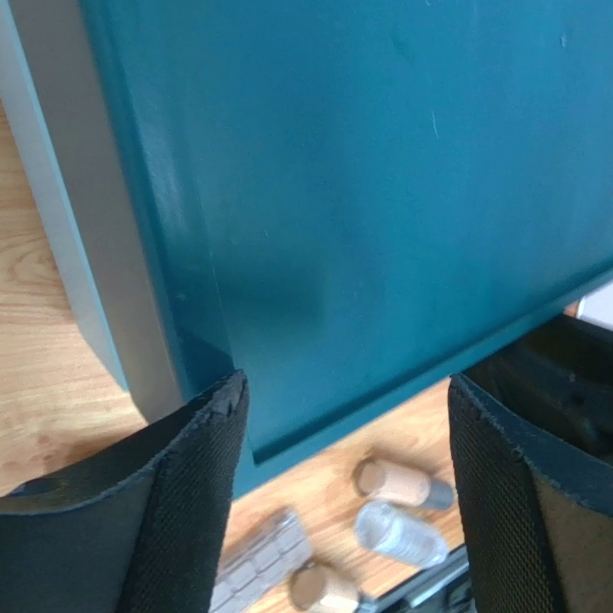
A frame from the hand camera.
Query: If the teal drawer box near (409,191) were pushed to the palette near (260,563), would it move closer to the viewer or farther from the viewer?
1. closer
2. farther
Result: 2. farther
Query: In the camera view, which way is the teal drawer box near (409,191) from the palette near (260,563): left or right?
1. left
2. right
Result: 2. right
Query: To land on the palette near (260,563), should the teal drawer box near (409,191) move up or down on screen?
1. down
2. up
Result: 1. down
